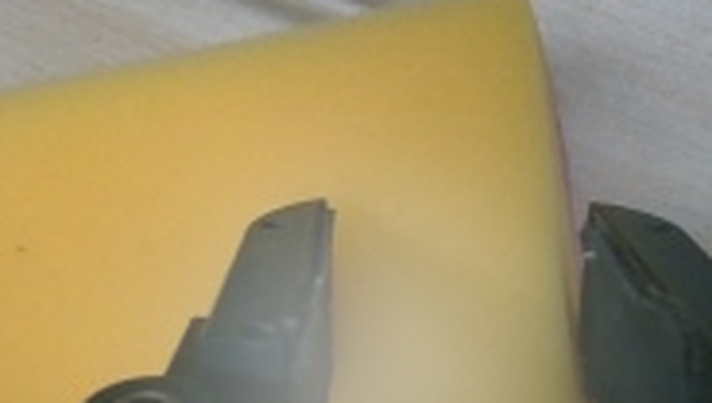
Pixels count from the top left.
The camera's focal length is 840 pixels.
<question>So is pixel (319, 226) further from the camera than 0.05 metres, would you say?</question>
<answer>Yes</answer>
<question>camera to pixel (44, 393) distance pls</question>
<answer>0.099 metres</answer>
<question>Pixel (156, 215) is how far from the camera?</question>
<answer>0.099 metres</answer>
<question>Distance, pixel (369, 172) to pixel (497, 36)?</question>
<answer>0.022 metres</answer>
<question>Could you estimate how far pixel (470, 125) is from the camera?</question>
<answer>0.094 metres</answer>
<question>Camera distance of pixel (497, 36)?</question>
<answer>0.098 metres</answer>
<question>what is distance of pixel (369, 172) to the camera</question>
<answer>0.093 metres</answer>
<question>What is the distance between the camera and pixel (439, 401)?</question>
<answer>0.105 metres</answer>
